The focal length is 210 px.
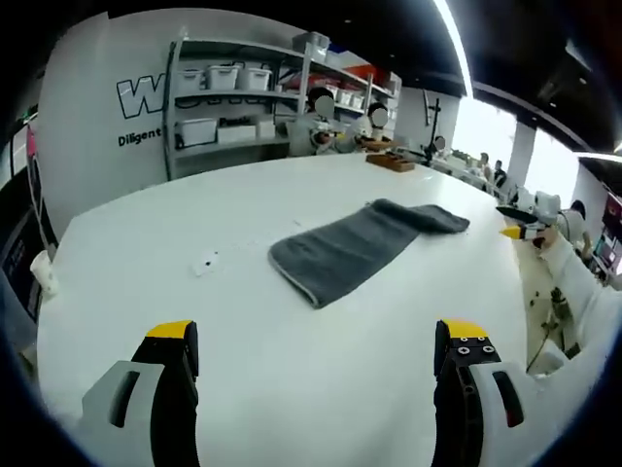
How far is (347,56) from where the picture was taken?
2.94 metres

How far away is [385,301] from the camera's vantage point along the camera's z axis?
30.4 centimetres

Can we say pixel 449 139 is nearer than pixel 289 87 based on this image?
No

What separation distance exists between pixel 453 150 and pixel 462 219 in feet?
11.32

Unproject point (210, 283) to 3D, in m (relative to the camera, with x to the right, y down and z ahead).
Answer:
(-0.167, 0.080, 0.293)

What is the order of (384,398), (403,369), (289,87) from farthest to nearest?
(289,87) → (403,369) → (384,398)

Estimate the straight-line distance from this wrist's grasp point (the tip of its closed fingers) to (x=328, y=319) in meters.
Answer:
0.16

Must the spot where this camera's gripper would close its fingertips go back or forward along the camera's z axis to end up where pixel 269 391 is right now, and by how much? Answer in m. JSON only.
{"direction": "forward", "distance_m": 0.046}

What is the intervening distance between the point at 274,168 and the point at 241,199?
1.236ft

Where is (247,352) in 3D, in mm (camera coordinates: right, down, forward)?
(-81, 143, 208)

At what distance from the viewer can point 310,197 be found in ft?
2.05

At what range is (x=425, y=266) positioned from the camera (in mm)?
390

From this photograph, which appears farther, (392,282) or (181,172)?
(181,172)

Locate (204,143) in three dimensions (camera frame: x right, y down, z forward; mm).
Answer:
(-1157, -942, 1792)

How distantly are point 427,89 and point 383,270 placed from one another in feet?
21.65

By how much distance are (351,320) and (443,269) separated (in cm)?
26.3

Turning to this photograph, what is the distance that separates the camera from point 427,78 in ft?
12.63

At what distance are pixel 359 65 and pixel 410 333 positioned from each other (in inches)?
191.83

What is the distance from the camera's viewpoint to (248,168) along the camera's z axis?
2.848ft

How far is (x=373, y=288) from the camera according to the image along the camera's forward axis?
0.33 meters

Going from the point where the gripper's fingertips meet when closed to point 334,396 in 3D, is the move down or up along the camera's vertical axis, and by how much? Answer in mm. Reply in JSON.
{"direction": "down", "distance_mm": 127}

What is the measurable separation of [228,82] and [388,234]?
6.372 feet

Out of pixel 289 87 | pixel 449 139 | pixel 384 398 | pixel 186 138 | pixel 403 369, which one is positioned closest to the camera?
pixel 384 398

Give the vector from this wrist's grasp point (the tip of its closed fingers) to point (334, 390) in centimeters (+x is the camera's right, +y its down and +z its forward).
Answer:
(2.5, 12.3, 5.5)

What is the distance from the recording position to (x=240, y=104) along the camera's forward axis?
216.6 centimetres

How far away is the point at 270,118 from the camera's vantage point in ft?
7.44

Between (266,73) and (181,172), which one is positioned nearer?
(266,73)
